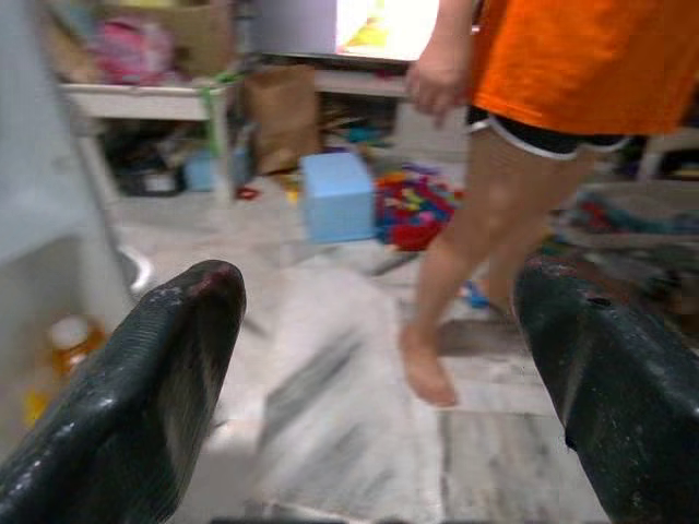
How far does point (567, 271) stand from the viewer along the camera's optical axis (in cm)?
8.8

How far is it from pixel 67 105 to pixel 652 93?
67.7 cm

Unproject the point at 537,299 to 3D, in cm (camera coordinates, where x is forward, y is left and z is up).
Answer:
(9.1, -3.9, -0.8)

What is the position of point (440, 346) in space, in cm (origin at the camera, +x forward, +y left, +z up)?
(109.1, -22.1, -21.0)

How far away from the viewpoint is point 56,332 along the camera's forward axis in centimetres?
46.0

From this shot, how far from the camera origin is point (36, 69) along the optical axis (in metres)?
0.310

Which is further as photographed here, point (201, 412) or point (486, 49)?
point (486, 49)

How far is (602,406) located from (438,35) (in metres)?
0.579

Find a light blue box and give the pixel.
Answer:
[335,194]

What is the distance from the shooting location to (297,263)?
130.3 centimetres

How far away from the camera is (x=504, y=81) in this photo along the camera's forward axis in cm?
59.0

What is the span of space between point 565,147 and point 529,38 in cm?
17.9

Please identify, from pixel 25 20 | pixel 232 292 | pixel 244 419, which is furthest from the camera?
pixel 244 419

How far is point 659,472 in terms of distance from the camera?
0.060 metres

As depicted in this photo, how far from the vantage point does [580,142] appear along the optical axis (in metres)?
0.672

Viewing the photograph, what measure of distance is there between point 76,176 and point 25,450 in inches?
14.61

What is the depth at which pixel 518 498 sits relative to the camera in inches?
32.53

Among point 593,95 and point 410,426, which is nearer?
point 593,95
